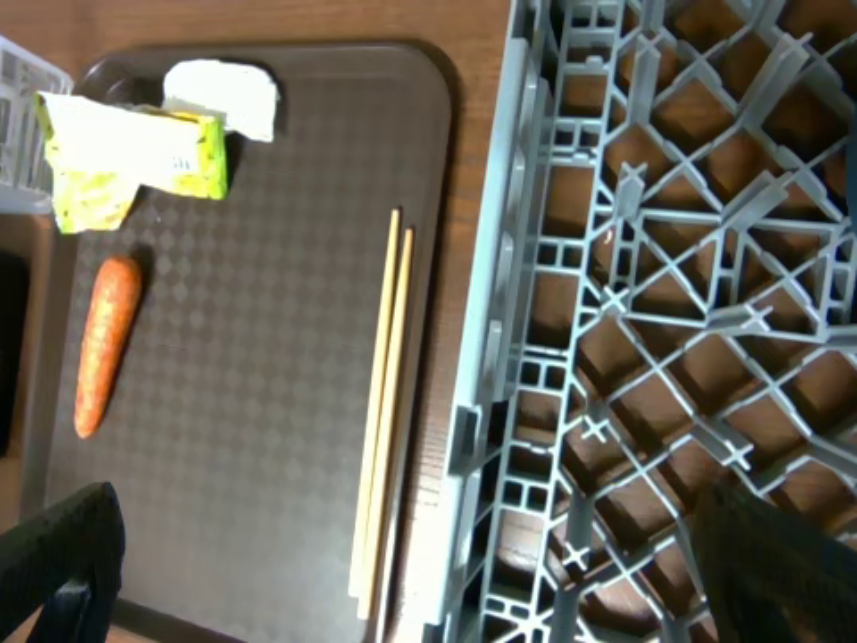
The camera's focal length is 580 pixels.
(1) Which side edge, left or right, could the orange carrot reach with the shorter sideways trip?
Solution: left
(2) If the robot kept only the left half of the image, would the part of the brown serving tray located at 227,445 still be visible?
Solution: yes
